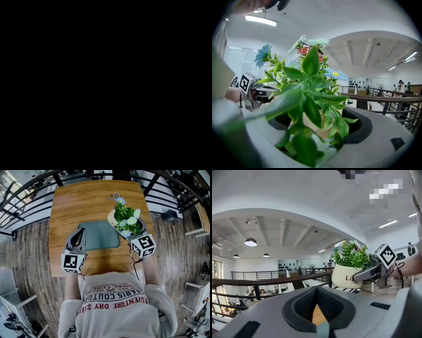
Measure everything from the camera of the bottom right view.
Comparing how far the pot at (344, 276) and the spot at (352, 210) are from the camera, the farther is the spot at (352, 210).
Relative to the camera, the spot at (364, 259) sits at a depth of 0.19 m.
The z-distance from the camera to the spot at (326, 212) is 1.68 m.
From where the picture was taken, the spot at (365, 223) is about 3.36 m away.
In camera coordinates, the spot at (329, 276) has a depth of 1.24 m.
